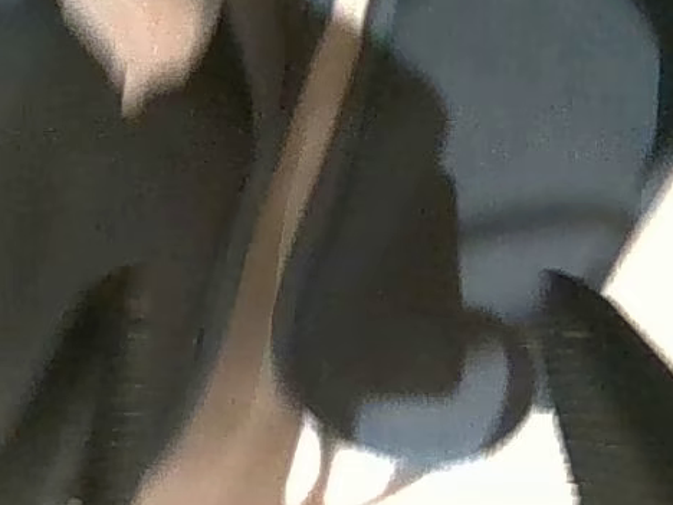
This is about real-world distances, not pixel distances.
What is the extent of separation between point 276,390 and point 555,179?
0.299 ft

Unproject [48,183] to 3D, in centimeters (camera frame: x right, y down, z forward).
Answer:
(-6.5, -1.5, 20.6)

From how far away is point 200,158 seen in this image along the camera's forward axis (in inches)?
8.59

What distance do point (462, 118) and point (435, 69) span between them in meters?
0.01

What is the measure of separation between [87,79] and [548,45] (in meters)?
0.11

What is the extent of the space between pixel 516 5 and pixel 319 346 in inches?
3.89

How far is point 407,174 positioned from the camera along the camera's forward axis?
240 mm

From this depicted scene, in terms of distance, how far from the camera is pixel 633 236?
25.0 cm

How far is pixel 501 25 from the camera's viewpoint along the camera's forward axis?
24.1 centimetres

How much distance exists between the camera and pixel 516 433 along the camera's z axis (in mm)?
243

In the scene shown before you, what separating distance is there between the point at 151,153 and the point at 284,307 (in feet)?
0.19

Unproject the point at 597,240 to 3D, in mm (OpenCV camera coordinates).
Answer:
(66, -3, 244)

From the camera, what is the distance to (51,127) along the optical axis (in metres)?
0.21

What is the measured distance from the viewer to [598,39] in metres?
0.24

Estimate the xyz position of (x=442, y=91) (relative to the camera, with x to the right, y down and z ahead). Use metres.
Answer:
(0.026, -0.040, 0.241)

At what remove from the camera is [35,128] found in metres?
0.21

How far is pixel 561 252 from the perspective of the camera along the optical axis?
24.2 cm

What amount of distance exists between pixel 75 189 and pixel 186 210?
0.083 feet
